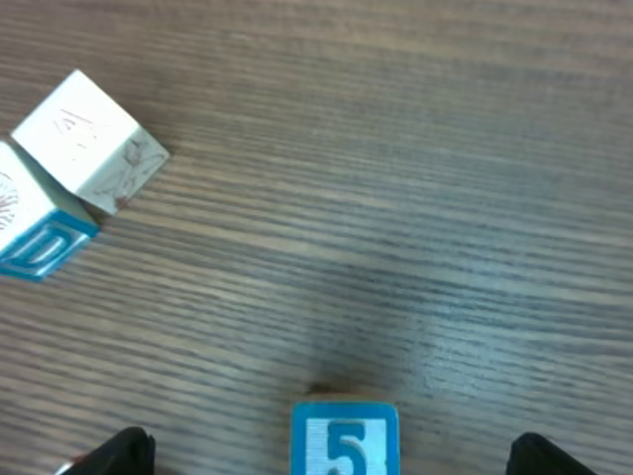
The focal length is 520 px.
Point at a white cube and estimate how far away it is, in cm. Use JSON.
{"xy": [85, 140], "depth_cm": 16.4}
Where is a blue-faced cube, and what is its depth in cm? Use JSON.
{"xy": [21, 223], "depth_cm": 16.0}
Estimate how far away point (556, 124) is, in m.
0.189
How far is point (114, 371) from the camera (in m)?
0.181
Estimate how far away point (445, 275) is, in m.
0.182
